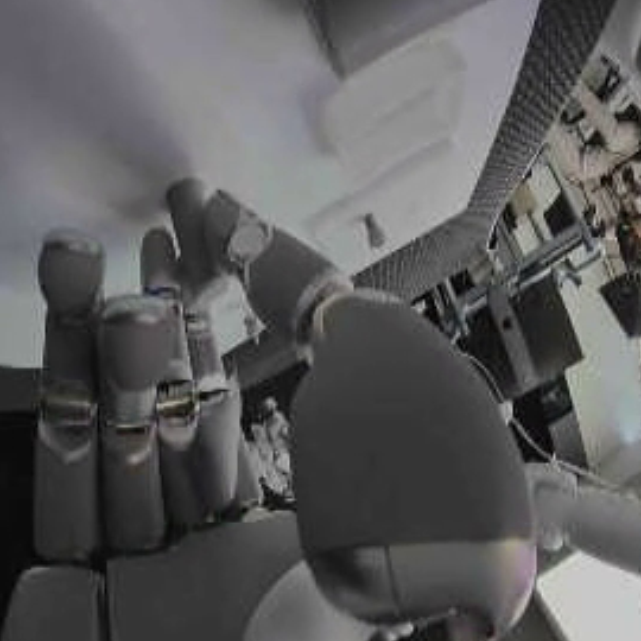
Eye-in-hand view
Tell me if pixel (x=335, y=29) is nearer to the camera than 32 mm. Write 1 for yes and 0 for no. 0
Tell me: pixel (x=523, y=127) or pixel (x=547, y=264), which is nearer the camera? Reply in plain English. Looks like pixel (x=523, y=127).
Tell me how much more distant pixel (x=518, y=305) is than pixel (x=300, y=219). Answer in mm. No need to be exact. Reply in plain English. Estimated 989 mm.
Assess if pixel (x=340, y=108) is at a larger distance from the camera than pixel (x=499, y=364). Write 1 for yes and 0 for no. 0
